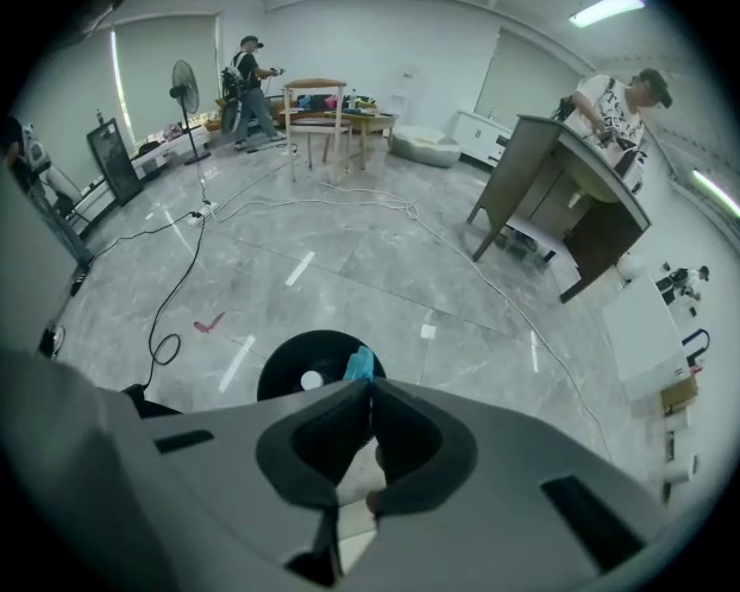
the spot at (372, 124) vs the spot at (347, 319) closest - The spot at (347, 319)
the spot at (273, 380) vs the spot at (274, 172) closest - The spot at (273, 380)
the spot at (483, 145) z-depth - 190.3 centimeters
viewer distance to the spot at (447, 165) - 178.0 centimeters
